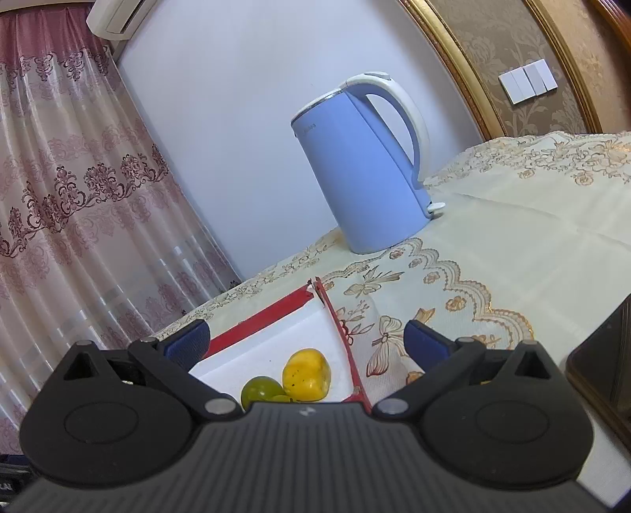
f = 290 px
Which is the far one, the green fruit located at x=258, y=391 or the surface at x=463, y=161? The surface at x=463, y=161.
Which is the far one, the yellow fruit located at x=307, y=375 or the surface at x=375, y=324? The surface at x=375, y=324.
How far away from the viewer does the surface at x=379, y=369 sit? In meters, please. Approx. 0.196 m.
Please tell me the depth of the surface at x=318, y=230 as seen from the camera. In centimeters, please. Approx. 122.4 cm.
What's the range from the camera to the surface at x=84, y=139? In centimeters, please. Approx. 97.5 cm.
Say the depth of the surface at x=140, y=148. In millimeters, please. Approx. 1232 mm.
